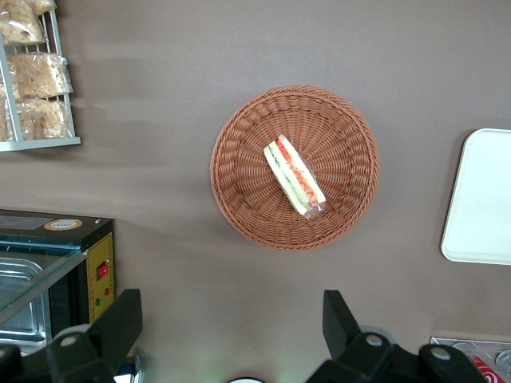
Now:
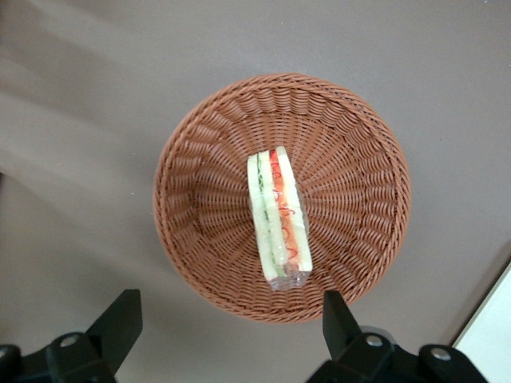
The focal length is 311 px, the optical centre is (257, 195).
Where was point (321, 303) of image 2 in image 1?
[343, 223]
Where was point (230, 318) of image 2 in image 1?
[289, 259]
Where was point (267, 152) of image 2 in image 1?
[273, 142]
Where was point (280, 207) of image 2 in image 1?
[294, 171]
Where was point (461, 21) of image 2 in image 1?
[365, 12]
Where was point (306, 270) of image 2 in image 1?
[322, 201]
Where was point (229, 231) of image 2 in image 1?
[268, 201]
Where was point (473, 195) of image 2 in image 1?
[419, 117]
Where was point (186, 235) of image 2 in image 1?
[242, 213]
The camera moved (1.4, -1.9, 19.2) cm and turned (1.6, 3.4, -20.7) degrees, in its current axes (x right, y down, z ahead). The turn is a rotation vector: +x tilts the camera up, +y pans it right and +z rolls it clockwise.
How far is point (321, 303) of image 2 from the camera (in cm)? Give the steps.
Match in image 1: (343, 223)
Lens distortion: small
Corrected for the turn = (343, 223) rotated by (-1.6, -3.4, 20.7) degrees = (307, 256)
Disparity in y = 256 - 303 = -47 px
Pixels from centre = 256 - 195 = 61 px
Depth = (focal length * move down - pixels from centre * move ahead) / disparity = (311 * (-1.9) - 61 * 19.2) / (-47) = (-590.9 - 1171.2) / (-47) = -1762.1 / (-47) = 37.5 cm
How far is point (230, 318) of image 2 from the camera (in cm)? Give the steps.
Match in image 1: (289, 259)
Lens distortion: small
Corrected for the turn = (289, 259) rotated by (-1.6, -3.4, 20.7) degrees = (245, 272)
Disparity in y = 272 - 318 = -46 px
Pixels from centre = 272 - 195 = 77 px
Depth = (focal length * move down - pixels from centre * move ahead) / disparity = (311 * (-1.9) - 77 * 19.2) / (-46) = (-590.9 - 1478.4) / (-46) = -2069.3 / (-46) = 45.0 cm
